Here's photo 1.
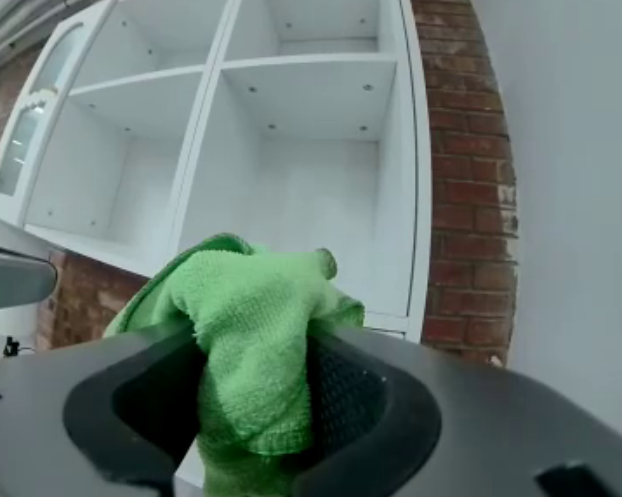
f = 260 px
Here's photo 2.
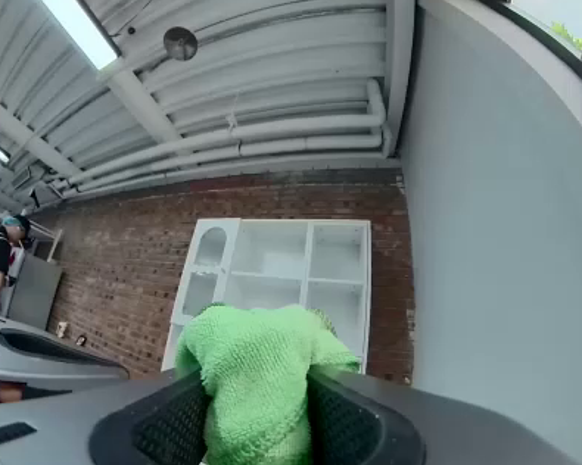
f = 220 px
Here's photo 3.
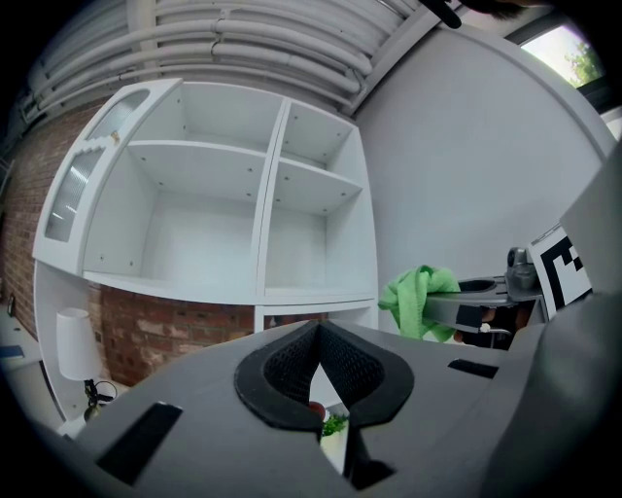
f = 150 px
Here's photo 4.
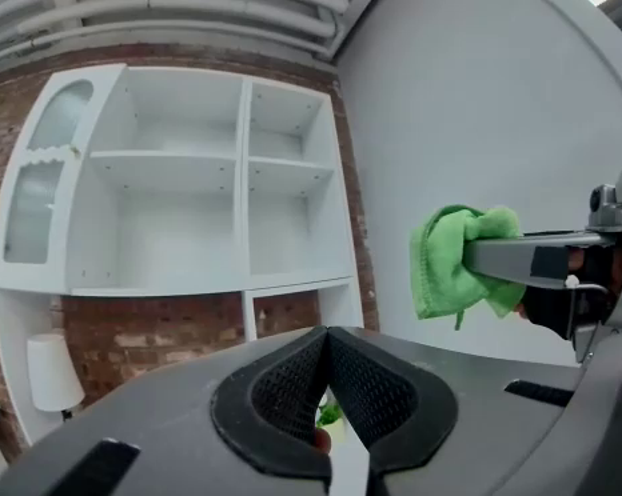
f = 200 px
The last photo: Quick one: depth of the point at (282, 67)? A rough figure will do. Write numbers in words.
Ninety-three centimetres.
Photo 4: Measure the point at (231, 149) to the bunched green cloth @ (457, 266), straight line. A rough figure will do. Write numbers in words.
Seventy-nine centimetres.
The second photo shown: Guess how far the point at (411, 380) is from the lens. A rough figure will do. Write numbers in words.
One hundred centimetres.
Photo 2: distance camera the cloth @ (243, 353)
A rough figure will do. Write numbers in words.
Eight centimetres.
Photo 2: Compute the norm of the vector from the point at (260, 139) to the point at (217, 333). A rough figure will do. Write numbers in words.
One hundred sixty-six centimetres.
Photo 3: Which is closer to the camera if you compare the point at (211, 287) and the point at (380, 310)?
The point at (211, 287).
